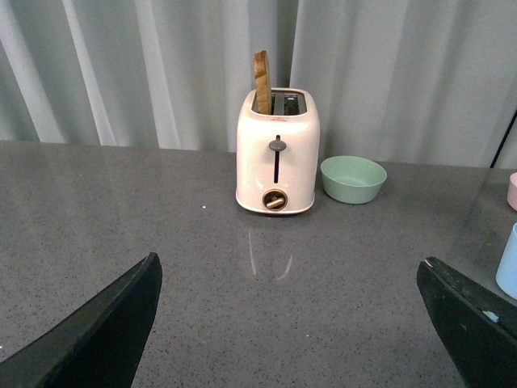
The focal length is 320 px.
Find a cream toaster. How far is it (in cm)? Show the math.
Position in the image: (277, 143)
Edges: (236, 150), (317, 151)
Apparent size = sqrt((317 - 236)**2 + (151 - 150)**2) = 81 px
True size ~ 12.4 cm
Distance from the camera = focal length * true size / apparent size = 320 * 12.4 / 81 = 49.0 cm
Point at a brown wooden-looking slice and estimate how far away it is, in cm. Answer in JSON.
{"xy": [261, 65], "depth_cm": 49.8}
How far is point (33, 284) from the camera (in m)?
0.416
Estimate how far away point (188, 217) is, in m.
0.548
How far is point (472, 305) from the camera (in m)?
0.077
